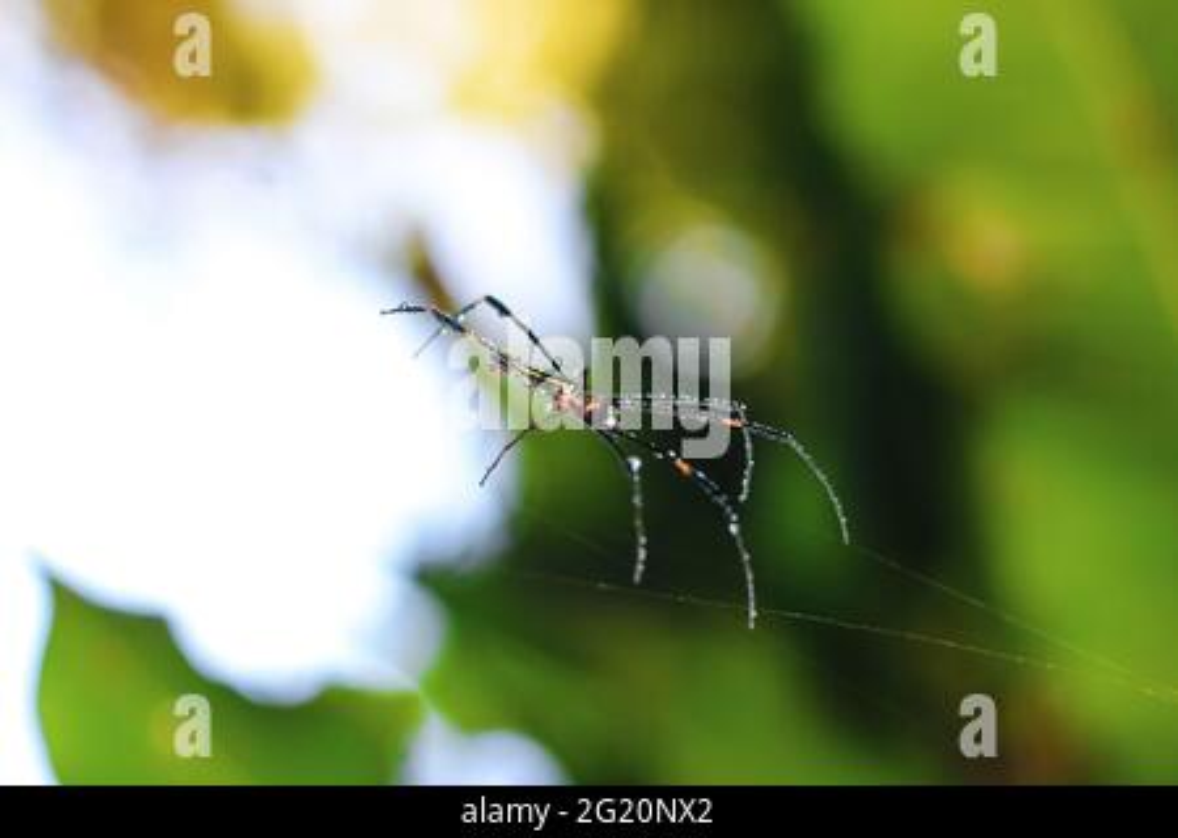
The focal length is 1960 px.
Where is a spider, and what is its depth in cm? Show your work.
Location: (626, 438)
Opposite edges: (396, 307), (846, 543)
Apparent size = √((846 − 396)² + (543 − 307)²) = 508 px
Real size ≈ 6.0 cm
Depth = focal length × real size / apparent size = 1960 × 6.0 / 508 = 23.1 cm
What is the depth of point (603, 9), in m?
0.246
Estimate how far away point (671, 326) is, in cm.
23.0
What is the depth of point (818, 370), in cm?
21.7
